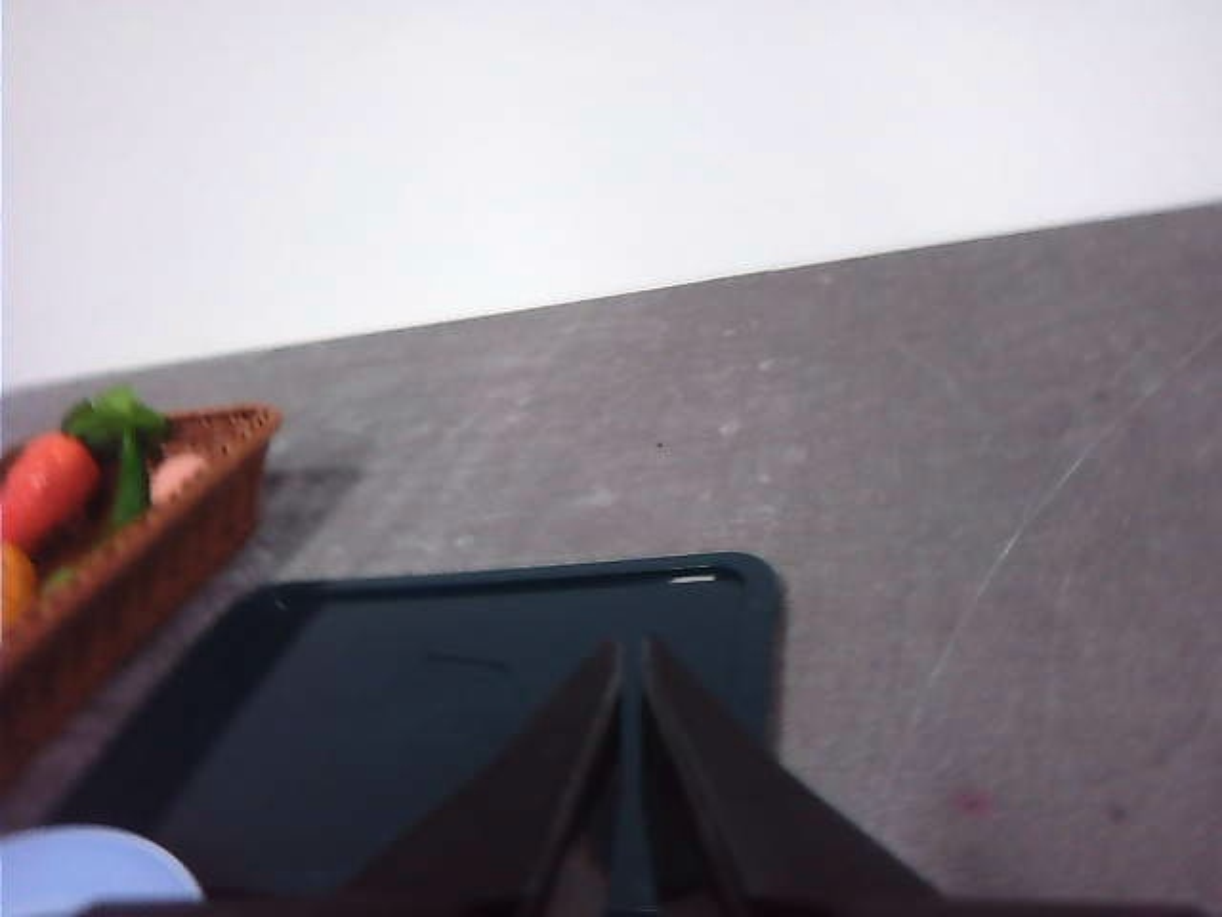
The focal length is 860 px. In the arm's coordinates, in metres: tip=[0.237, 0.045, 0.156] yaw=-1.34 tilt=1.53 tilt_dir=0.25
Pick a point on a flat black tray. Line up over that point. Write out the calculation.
Flat black tray: pixel (440, 715)
Spot straight below the gripper: below the picture
Offset right in the picture ~ -0.110 m
Offset up in the picture ~ 0.159 m
Picture right, in the arm's axes = (cos(yaw), sin(yaw)) = (cos(-1.34), sin(-1.34)) = (0.229, -0.973)
Picture up, in the arm's axes = (-sin(yaw), cos(yaw)) = (0.973, 0.229)
Move = offset right * picture right + offset up * picture up = -0.110 * (0.229, -0.973) + 0.159 * (0.973, 0.229) = (0.130, 0.143) m
New position = tip + move = (0.237, 0.045) + (0.130, 0.143) = (0.367, 0.188) m
Length of the move = sqrt(0.130**2 + 0.143**2) = 0.193 m
Lined up to begin with (within 0.02 m)? 0.193 >= 0.02, so no
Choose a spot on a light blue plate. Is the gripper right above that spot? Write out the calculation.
Light blue plate: pixel (88, 872)
Spot straight below the gripper: below the picture
Offset right in the picture ~ -0.215 m
Offset up in the picture ~ 0.102 m
Picture right, in the arm's axes = (cos(yaw), sin(yaw)) = (cos(-1.34), sin(-1.34)) = (0.229, -0.973)
Picture up, in the arm's axes = (-sin(yaw), cos(yaw)) = (0.973, 0.229)
Move = offset right * picture right + offset up * picture up = -0.215 * (0.229, -0.973) + 0.102 * (0.973, 0.229) = (0.050, 0.233) m
New position = tip + move = (0.237, 0.045) + (0.050, 0.233) = (0.287, 0.278) m
Length of the move = sqrt(0.050**2 + 0.233**2) = 0.238 m
Lined up (within 0.02 m)? 0.238 >= 0.02, so no
